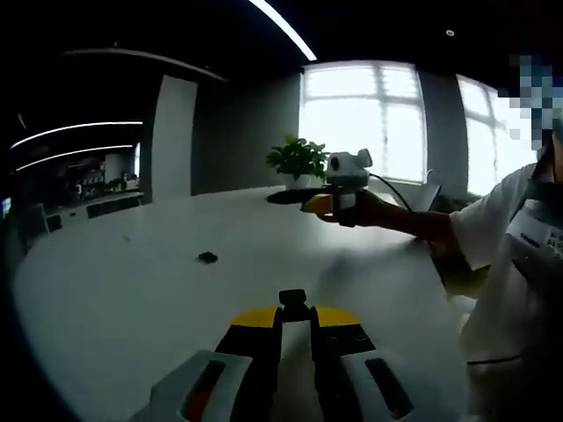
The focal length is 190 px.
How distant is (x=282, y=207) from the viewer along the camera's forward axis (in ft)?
2.17

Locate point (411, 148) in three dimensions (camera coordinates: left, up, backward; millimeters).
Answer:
(-1536, 927, -1863)

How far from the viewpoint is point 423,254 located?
0.28 m

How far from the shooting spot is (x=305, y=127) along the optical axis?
2443 mm

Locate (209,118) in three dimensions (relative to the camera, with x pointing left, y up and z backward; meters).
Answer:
(1.531, 1.972, -2.934)

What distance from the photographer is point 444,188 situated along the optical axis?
66.50 inches

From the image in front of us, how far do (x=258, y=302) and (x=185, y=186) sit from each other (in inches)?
123.82

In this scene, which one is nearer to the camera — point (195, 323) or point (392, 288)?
point (195, 323)

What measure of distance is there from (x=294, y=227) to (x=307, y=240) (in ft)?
0.30

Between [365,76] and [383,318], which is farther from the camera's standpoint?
[365,76]

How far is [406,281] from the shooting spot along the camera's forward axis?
0.657ft

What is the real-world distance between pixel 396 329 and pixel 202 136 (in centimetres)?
386.9

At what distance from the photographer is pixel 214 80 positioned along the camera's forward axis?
235.0cm

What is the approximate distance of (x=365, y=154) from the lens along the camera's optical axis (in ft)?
1.01

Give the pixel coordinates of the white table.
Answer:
(132, 290)

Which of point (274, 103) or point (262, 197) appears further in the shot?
point (274, 103)

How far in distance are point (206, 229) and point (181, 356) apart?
13.28 inches

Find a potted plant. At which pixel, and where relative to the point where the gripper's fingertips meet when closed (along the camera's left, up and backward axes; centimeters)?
(299, 156), offset (-5.6, 40.7, -86.7)

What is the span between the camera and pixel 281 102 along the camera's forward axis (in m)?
2.38
